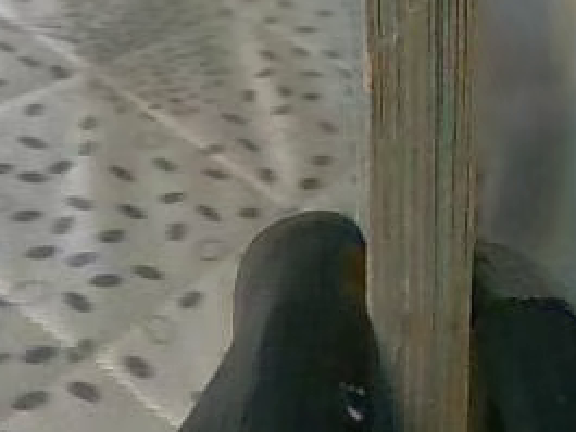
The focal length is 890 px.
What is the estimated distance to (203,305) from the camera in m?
0.269

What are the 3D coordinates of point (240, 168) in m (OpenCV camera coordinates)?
(-0.017, -0.017, 0.323)

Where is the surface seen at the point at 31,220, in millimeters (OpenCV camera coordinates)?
(-79, 1, 280)

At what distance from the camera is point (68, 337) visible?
250 mm

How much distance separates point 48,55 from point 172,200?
9.3 cm

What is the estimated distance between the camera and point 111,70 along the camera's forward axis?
0.353 metres

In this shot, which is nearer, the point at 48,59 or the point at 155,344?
the point at 155,344

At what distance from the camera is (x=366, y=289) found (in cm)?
8.0

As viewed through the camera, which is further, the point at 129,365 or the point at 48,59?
the point at 48,59

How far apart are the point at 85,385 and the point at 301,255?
0.168 m

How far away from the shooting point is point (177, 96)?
349 millimetres

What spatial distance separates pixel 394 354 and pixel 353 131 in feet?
0.954

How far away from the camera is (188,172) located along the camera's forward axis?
1.033 feet

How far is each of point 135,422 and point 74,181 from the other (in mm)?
97

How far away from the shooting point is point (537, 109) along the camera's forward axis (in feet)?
0.903

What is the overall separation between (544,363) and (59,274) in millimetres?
215

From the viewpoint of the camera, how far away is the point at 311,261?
8.3 centimetres

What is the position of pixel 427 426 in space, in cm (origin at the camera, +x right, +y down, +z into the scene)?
(1.2, 1.7, 7.2)

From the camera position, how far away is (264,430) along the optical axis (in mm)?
64

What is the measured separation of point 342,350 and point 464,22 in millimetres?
28
